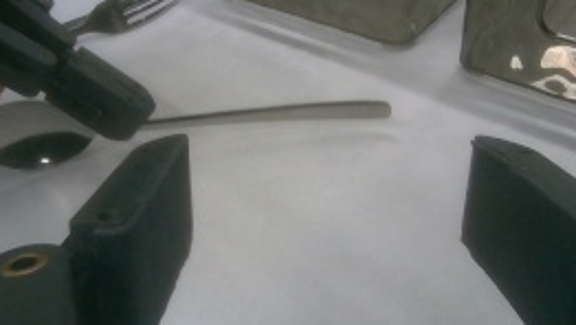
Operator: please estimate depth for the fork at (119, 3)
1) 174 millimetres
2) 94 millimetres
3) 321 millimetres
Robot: 3) 321 millimetres
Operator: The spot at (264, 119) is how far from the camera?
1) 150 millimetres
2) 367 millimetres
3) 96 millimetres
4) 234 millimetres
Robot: 4) 234 millimetres
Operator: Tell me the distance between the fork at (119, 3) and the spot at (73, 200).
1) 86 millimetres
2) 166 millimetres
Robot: 2) 166 millimetres
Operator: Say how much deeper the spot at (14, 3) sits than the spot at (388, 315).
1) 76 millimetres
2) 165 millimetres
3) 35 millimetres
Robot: 3) 35 millimetres
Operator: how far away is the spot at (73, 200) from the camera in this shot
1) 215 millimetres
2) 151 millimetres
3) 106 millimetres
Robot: 1) 215 millimetres
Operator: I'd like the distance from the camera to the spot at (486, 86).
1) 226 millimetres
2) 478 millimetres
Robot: 1) 226 millimetres
